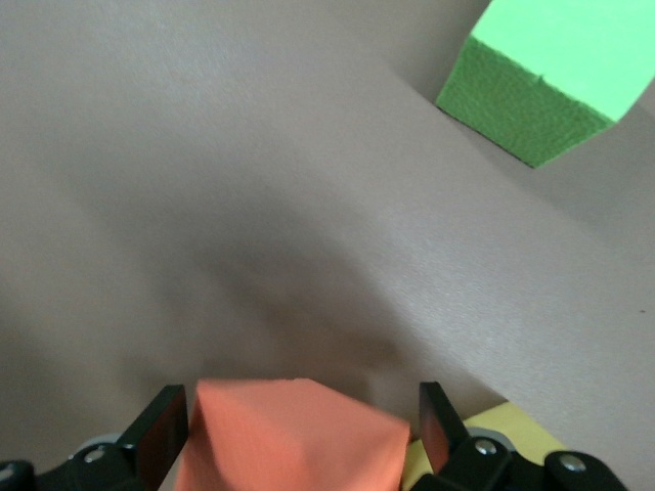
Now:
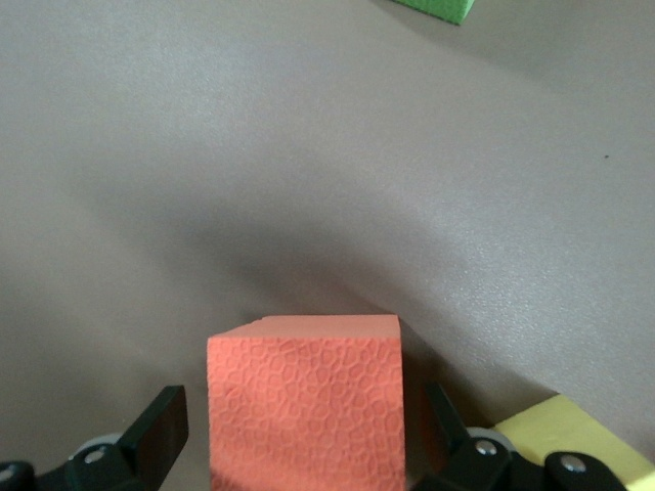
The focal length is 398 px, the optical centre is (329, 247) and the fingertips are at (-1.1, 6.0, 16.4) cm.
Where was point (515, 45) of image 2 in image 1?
[580, 197]
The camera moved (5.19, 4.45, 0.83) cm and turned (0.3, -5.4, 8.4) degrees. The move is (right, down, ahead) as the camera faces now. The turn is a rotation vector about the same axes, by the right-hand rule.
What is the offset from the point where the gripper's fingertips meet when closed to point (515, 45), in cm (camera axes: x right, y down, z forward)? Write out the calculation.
Match in image 1: (580, 197)
Lens distortion: small
Corrected for the turn = (580, 197) rotated by (-0.3, 5.4, -8.4) degrees = (625, 154)
Disparity in x = 625 − 515 = 110 px
Pixels from centre = 625 − 329 = 296 px
Depth = (focal length × move right − pixels from centre × move ahead) / disparity = (398 × 5.19 − 296 × 0.83) / 110 = (2065.62 − 245.68) / 110 = 1819.94 / 110 = 16.5 cm
Right of the camera ≈ 7.8 cm
Down from the camera ≈ -8.5 cm
Offset = (right, down, depth) − fingertips = (7.8, -8.5, 16.5) − (-1.1, 6.0, 16.4) = (8.9, -14.5, 0.1) cm
Between the fingers? no
